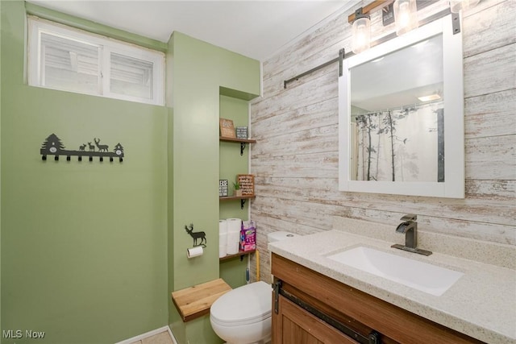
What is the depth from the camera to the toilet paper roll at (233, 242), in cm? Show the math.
Edge pixels: (233, 231), (232, 254)
True span across the view ≈ 22.7 cm
Span in pixels = √((233 - 232)² + (254 - 231)²) = 23 px
Focal length ≈ 220 px
Distance = focal length · true span / span in pixels = 220 · 22.7 / 23 = 217.1 cm
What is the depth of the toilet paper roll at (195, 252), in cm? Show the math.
Edge pixels: (187, 254), (203, 249)
True span across the view ≈ 14.0 cm
Span in pixels = √((203 - 187)² + (254 - 249)²) = 17 px
Distance = focal length · true span / span in pixels = 220 · 14.0 / 17 = 181.2 cm
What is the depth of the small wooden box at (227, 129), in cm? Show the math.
Edge pixels: (227, 118), (227, 138)
True span across the view ≈ 19.1 cm
Span in pixels = 138 - 118 = 20 px
Distance = focal length · true span / span in pixels = 220 · 19.1 / 20 = 210.1 cm
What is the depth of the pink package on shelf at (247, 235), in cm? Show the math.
Edge pixels: (248, 220), (248, 251)
True span across the view ≈ 31.1 cm
Span in pixels = 251 - 220 = 31 px
Distance = focal length · true span / span in pixels = 220 · 31.1 / 31 = 220.7 cm
